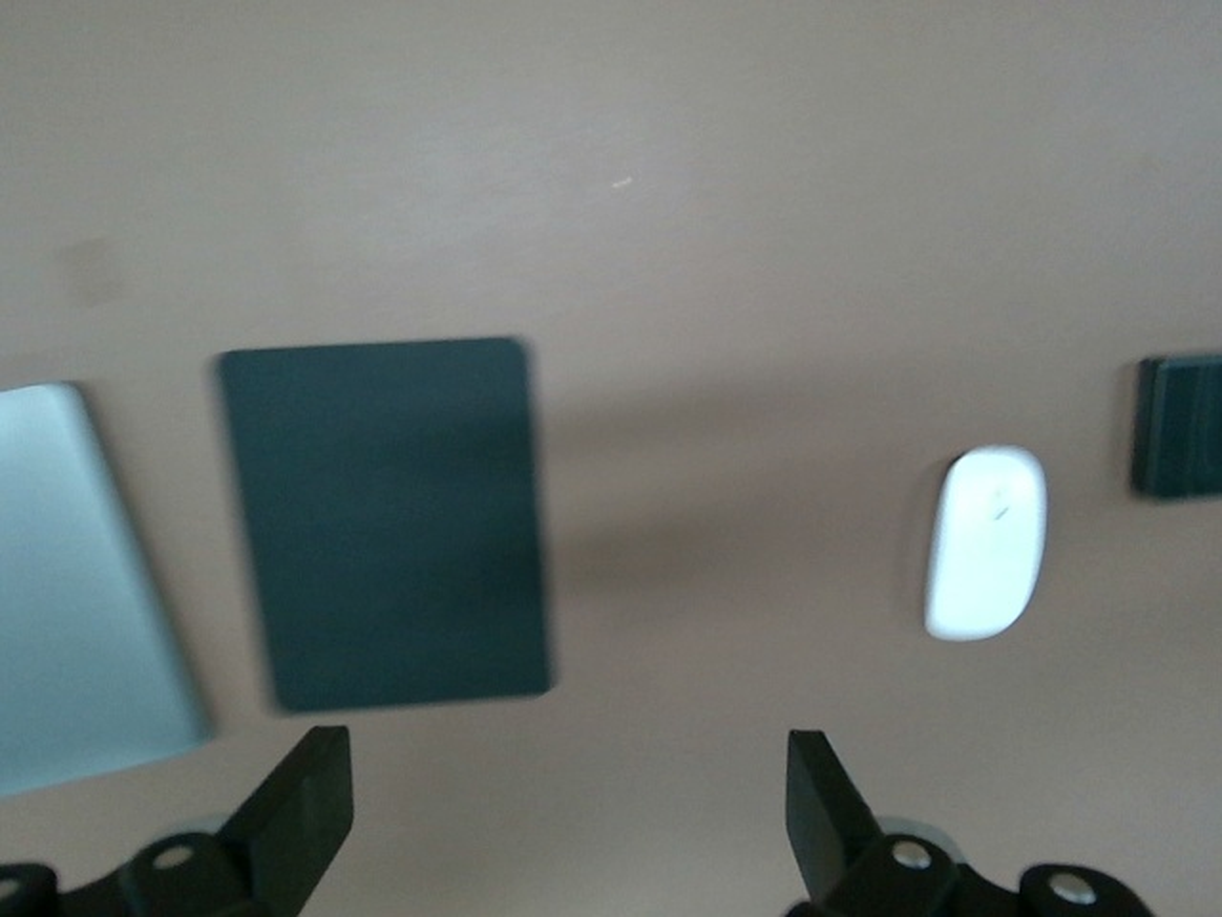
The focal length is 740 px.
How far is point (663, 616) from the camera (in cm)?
43.0
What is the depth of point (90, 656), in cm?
39.5
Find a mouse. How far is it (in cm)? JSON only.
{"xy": [990, 541], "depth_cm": 42.0}
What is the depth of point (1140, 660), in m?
0.465
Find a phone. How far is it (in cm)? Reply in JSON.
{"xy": [1179, 425], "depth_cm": 41.9}
